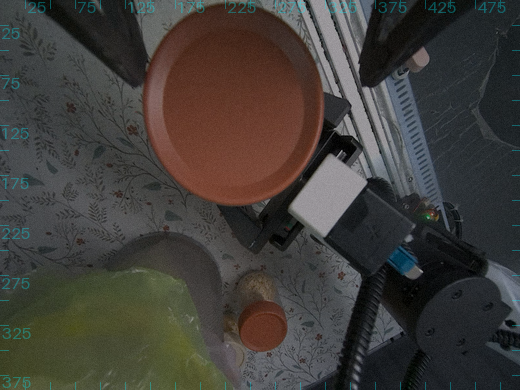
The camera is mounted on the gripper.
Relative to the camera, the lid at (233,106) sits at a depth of 4 in.
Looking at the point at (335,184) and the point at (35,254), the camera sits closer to the point at (335,184).
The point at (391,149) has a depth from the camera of 17 in.
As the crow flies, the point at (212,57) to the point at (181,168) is 2 in.
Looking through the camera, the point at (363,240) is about 4 in away.
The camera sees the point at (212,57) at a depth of 4 in.
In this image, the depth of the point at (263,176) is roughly 4 in.
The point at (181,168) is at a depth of 4 in.
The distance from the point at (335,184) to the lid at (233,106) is 2 in.
